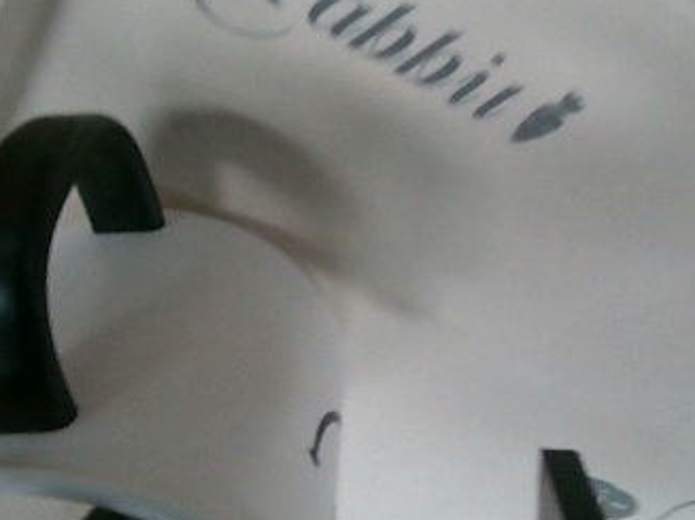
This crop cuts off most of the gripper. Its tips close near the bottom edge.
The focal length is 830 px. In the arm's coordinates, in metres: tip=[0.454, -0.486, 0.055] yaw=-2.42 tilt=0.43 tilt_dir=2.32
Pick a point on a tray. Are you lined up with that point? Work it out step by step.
Tray: pixel (606, 221)
Where the gripper would land: (356, 510)
Gap right in the picture ≈ 0.060 m
Gap up in the picture ≈ 0.031 m
Picture right, in the arm's axes = (cos(yaw), sin(yaw)) = (cos(-2.42), sin(-2.42)) = (-0.751, -0.661)
Picture up, in the arm's axes = (-sin(yaw), cos(yaw)) = (0.661, -0.751)
Move = gap right · picture right + gap up · picture up = 0.060 · (-0.751, -0.661) + 0.031 · (0.661, -0.751) = (-0.025, -0.063) m
Goal = tip + move = (0.454, -0.486) + (-0.025, -0.063) = (0.429, -0.549) m
Distance to move = √((-0.025)² + (-0.063)²) = 0.068 m
Lined up (within 0.02 m)? 0.068 ≥ 0.02, so no
